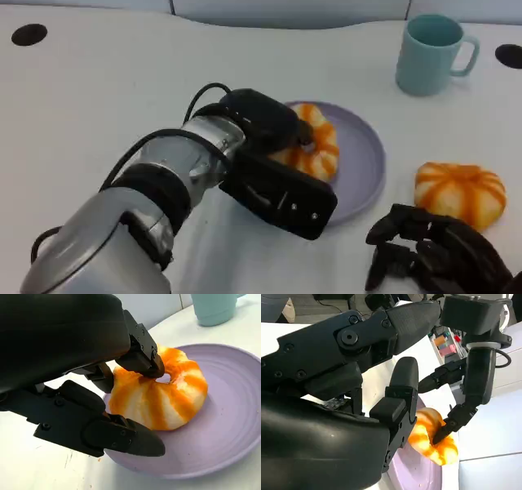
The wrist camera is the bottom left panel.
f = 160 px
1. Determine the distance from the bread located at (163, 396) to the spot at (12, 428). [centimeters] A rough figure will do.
about 36 centimeters
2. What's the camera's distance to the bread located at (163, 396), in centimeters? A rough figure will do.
about 15 centimeters
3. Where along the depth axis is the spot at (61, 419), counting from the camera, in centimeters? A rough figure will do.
about 8 centimeters
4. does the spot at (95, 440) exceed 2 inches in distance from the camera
yes
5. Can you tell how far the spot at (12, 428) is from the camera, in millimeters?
about 349 millimeters
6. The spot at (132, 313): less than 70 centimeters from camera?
yes
